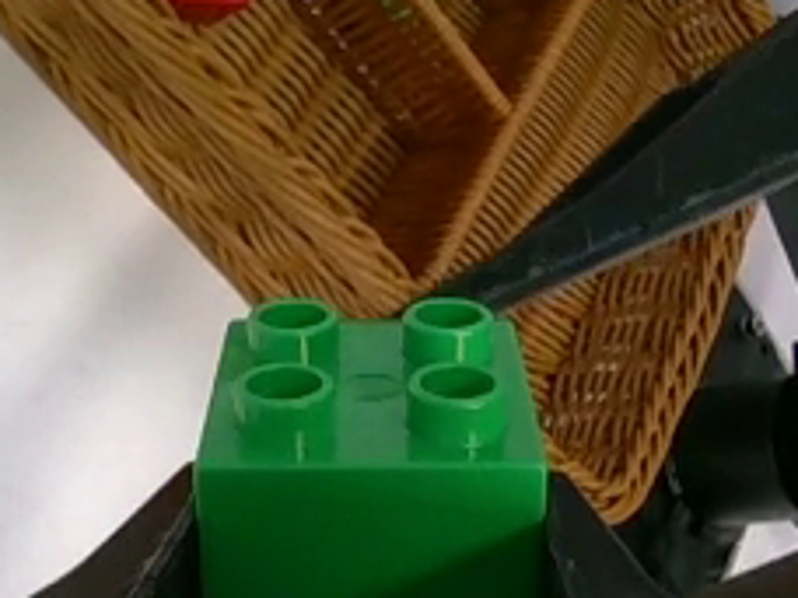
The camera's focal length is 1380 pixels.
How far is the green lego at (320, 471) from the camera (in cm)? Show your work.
Actual size ≈ 3.0 cm
Opposite edges: (196, 474), (543, 467)
Size in the image = √((543 - 196)² + (474 - 467)²) = 347 px
Distance from the camera = focal length × actual size / size in the image = 1380 × 3.0 / 347 = 11.9 cm
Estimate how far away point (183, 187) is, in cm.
43.0
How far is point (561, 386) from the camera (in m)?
0.545
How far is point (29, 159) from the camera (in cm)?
41.0
